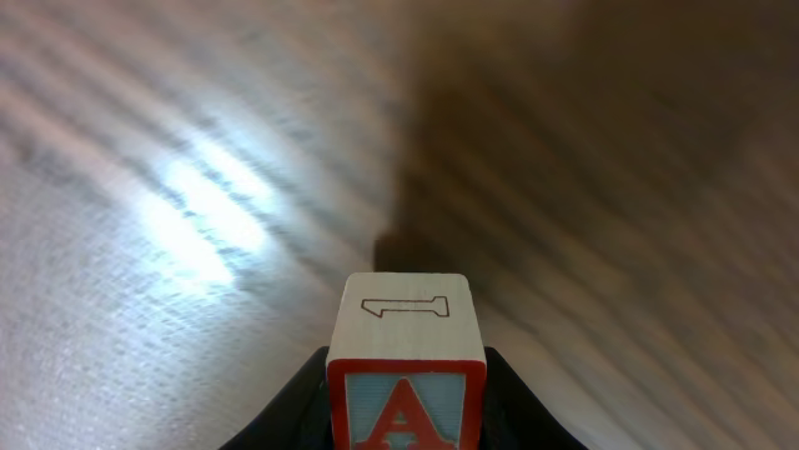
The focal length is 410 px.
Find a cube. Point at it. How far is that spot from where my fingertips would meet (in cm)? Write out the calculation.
Where the fingertips would meet: pixel (398, 369), depth ≈ 9.5 cm
Cube: pixel (406, 355), depth ≈ 7.3 cm
Forward = object depth − fingertip depth = 7.3 − 9.5 = -2.2 cm
Right of the fingertips ≈ 0.2 cm
Down from the fingertips ≈ -1.0 cm
Distance = √(forward² + right² + down²) = √((-2.2)² + 0.2² + (-1.0)²) = 2.4 cm
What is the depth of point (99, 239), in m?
0.11
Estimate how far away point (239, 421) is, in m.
0.14
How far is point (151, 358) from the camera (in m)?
0.13
